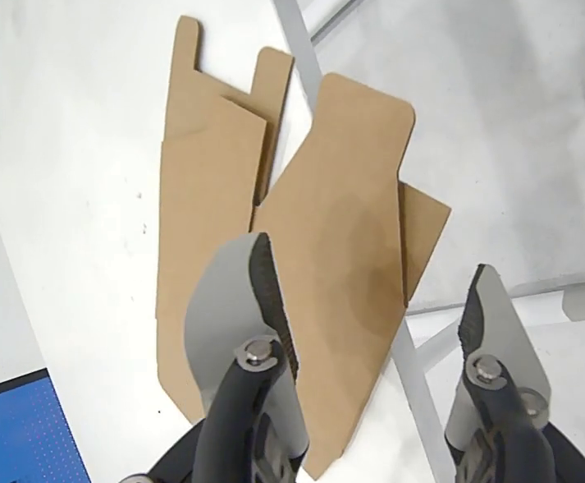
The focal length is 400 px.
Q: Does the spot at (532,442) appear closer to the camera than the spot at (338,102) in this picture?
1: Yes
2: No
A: 1
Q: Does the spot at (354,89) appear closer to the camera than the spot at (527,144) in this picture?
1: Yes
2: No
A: 1
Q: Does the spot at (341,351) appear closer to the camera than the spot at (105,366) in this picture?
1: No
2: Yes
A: 2
